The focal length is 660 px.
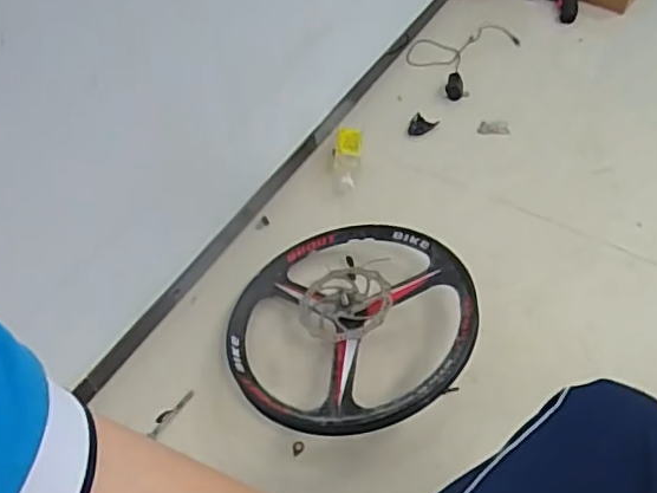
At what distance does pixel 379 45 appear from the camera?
5.272 ft

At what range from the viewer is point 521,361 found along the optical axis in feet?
3.69

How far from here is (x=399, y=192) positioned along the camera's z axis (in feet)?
4.42

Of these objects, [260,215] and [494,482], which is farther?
[260,215]

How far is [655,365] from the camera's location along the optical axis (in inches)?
44.24

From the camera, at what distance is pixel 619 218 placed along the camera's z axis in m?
1.29

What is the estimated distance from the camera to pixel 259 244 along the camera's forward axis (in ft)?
4.26

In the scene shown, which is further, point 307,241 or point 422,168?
point 422,168

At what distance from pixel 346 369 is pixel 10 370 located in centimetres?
80.3

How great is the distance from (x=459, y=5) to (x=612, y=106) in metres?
0.57

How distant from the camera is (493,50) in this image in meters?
1.69

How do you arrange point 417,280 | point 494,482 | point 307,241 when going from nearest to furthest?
point 494,482, point 417,280, point 307,241

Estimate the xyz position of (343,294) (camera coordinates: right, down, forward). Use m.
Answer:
(0.025, 0.079, 1.086)

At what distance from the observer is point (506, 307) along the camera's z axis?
1.16 meters

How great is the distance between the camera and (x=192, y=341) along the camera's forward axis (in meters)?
1.19

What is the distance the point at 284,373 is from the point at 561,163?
740 mm

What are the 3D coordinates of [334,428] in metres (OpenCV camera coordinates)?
(0.010, 0.263, 0.959)

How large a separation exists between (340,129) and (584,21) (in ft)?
2.55

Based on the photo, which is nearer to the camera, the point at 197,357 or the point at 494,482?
the point at 494,482

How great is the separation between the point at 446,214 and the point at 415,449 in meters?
0.46

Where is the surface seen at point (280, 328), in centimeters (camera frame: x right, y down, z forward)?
(-8.3, 14.3, 117.3)

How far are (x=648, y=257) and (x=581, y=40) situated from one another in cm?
67.9

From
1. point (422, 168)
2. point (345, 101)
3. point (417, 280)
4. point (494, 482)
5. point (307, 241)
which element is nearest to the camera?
point (494, 482)
